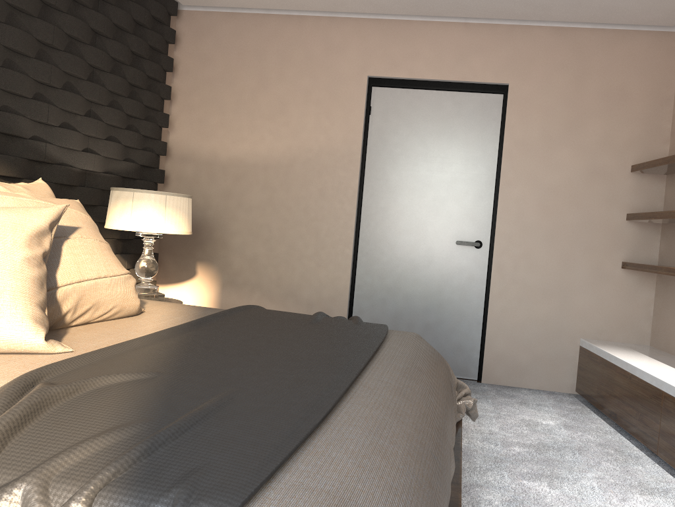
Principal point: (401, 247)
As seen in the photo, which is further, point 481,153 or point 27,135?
point 481,153

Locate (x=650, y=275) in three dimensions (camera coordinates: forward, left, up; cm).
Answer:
(392, -169, -19)

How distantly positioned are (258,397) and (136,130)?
316cm

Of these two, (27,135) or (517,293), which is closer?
(27,135)

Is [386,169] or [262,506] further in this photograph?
[386,169]

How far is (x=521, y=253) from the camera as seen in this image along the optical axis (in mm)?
4023

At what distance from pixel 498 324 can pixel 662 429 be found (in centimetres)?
140

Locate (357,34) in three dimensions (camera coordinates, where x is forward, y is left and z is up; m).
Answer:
(4.14, 0.31, 1.52)

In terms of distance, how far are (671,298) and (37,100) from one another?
12.4 ft

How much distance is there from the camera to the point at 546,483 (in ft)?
8.01

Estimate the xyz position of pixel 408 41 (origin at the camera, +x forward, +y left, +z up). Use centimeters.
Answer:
(410, -5, 145)

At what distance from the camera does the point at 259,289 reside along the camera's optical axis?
4262 mm

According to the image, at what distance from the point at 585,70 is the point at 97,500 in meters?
3.88

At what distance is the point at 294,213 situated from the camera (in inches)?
166

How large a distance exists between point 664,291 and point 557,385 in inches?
37.4

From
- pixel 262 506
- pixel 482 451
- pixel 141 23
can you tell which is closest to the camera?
pixel 262 506

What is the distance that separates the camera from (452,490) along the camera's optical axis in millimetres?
1691

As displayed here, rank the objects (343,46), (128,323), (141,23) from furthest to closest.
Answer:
1. (343,46)
2. (141,23)
3. (128,323)

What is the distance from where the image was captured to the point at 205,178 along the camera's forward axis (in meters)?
4.30

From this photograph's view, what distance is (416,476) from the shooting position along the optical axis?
115 cm

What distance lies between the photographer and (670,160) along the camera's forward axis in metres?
3.41

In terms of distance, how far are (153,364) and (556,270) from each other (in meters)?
3.11

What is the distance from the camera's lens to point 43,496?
842mm
